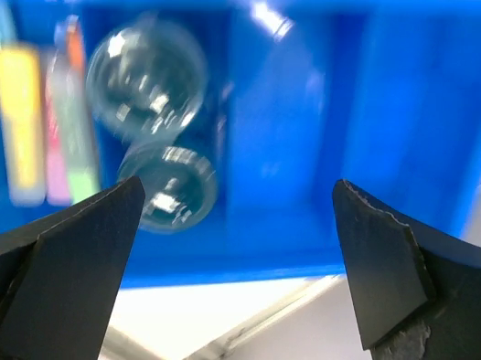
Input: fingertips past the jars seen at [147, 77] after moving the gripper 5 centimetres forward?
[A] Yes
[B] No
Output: [B] No
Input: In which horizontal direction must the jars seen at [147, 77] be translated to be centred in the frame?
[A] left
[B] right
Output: [B] right
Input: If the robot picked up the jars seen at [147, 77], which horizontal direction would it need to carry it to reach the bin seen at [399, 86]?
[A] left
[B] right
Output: [B] right
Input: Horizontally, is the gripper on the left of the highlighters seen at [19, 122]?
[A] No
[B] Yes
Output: [A] No
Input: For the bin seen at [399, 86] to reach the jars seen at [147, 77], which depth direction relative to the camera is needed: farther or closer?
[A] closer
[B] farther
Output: [A] closer
